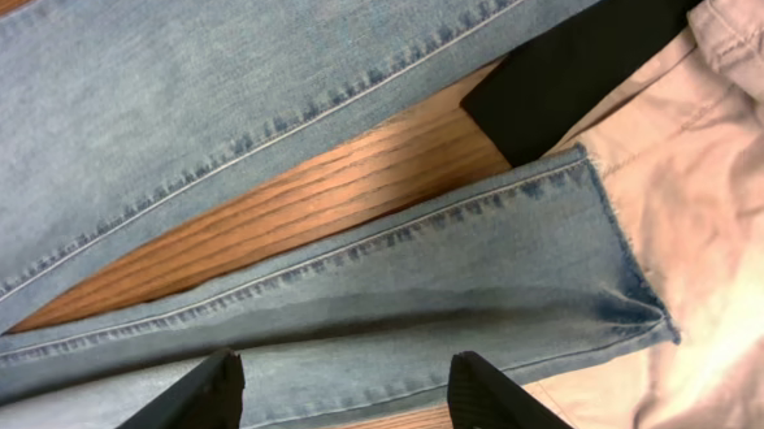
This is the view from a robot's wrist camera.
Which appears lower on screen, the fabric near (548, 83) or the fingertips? the fingertips
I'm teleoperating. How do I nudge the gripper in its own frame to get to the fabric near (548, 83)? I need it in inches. right 4.5, up 1.6, forward 6.9
